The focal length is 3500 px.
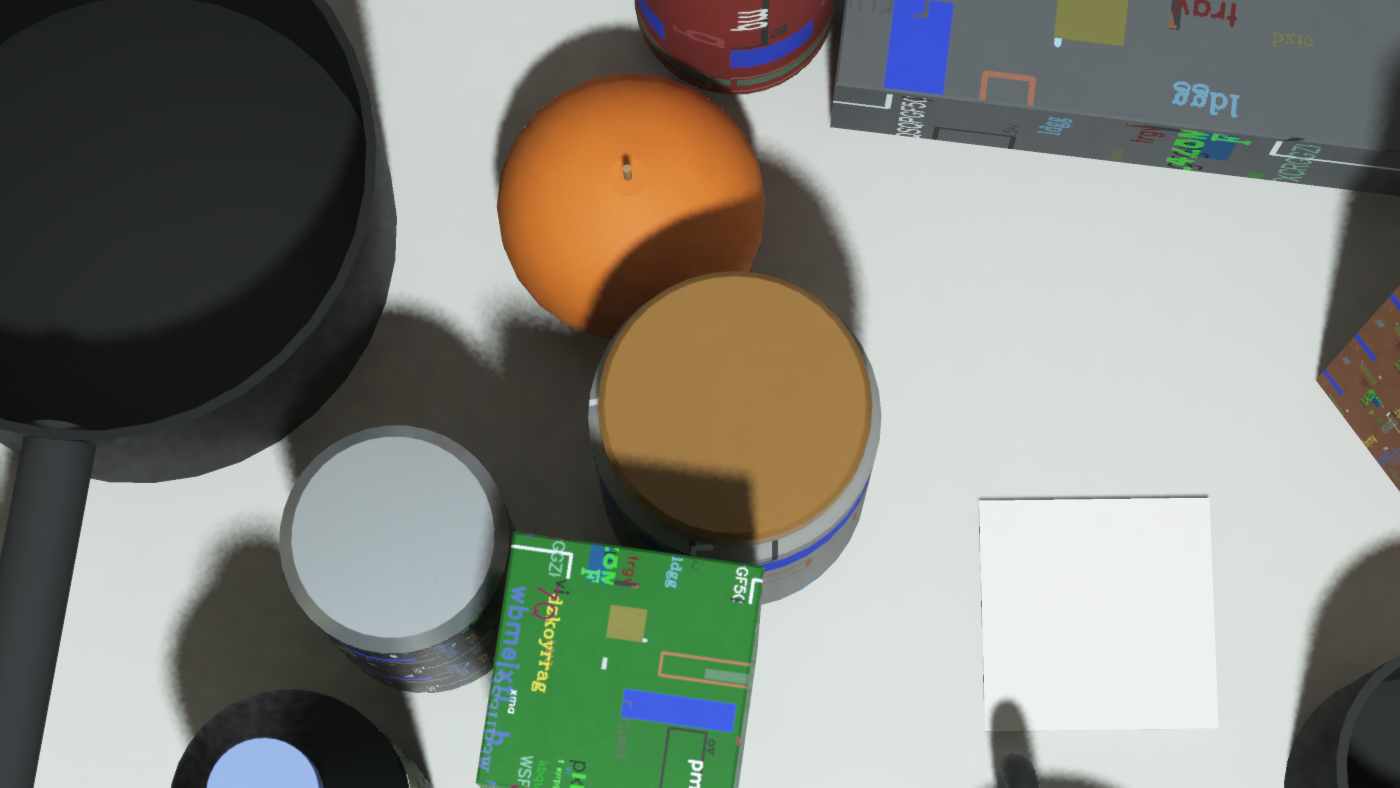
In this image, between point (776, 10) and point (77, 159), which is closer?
point (776, 10)

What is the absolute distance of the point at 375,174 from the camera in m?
1.048

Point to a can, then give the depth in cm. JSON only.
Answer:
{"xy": [401, 556], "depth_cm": 99.8}

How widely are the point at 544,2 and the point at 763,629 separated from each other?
22.0 centimetres

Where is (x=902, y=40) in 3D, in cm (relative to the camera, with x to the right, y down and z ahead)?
(6.3, -11.1, 109.7)

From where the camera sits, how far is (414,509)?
1000 millimetres

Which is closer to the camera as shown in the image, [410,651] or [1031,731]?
[410,651]

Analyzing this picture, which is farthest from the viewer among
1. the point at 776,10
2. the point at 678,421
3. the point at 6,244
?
the point at 6,244

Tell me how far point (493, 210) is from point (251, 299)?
0.274ft

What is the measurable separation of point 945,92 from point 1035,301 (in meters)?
0.083

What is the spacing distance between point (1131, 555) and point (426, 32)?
0.287 meters

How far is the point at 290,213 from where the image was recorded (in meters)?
1.138

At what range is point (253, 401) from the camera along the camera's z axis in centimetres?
105.2

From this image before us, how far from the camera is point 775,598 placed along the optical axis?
3.624ft

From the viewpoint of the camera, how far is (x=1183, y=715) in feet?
3.631

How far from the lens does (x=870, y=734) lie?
3.639 ft

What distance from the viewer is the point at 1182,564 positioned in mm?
1116

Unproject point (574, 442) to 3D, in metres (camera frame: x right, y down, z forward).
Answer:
(-0.040, 0.016, 1.127)
